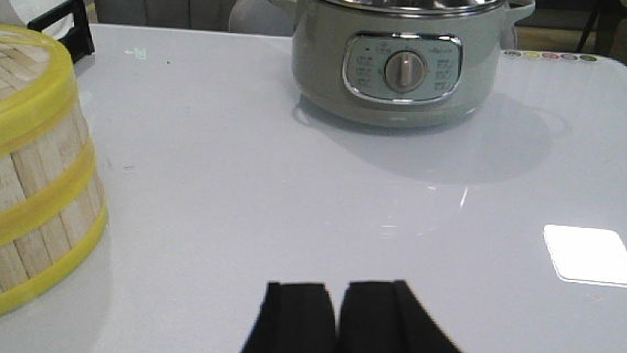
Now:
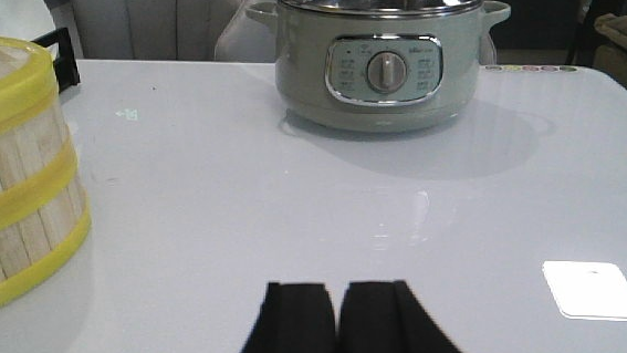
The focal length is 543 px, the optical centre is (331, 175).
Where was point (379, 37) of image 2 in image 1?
[399, 35]
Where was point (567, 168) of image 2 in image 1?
[578, 176]
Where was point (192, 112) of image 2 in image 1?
[207, 92]
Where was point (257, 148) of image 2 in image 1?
[270, 138]
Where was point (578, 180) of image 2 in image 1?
[588, 191]
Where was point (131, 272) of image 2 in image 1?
[147, 273]
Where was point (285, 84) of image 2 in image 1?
[301, 73]
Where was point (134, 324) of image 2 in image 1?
[151, 330]
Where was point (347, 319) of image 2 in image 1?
on the gripper
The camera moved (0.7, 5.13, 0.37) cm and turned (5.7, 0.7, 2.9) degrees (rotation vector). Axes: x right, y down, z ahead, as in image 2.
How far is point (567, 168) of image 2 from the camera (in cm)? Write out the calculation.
Match in image 1: (578, 176)
Lens distortion: small
With the camera's turn undone = (578, 176) rotated by (-5.7, -0.7, -2.9) degrees = (572, 218)
Disparity in y = 218 − 168 = 50 px
Pixels from centre = 218 − 175 = 43 px
Depth = (focal length × move down − pixels from centre × move ahead) / disparity = (543 × 5.13 − 43 × 0.37) / 50 = (2785.59 − 15.91) / 50 = 2769.68 / 50 = 55.4 cm
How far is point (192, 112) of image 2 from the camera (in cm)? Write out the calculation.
Match in image 1: (207, 92)
Lens distortion: small
With the camera's turn undone = (207, 92) rotated by (-5.7, -0.7, -2.9) degrees = (199, 153)
Disparity in y = 153 − 112 = 41 px
Pixels from centre = 153 − 175 = -22 px
Depth = (focal length × move down − pixels from centre × move ahead) / disparity = (543 × 5.13 − (-22) × 0.37) / 41 = (2785.59 − (-8.14)) / 41 = 2793.73 / 41 = 68.1 cm
